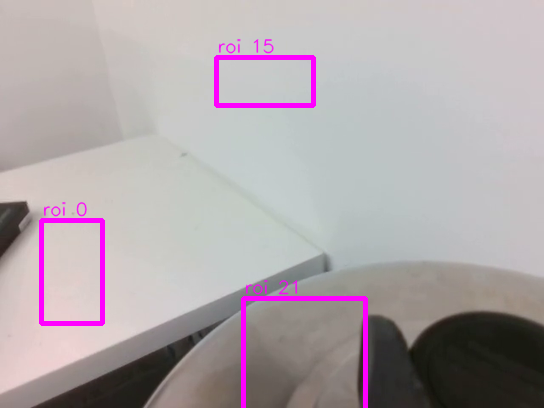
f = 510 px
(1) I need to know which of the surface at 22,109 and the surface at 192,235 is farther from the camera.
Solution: the surface at 22,109
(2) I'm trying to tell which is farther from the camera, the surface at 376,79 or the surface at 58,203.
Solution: the surface at 58,203
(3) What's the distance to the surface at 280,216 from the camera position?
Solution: 638 mm
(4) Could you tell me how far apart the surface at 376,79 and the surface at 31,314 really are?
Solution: 392 mm
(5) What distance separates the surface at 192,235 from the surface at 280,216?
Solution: 111 mm
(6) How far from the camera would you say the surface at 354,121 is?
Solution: 466 mm
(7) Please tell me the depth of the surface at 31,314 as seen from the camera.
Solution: 506 mm
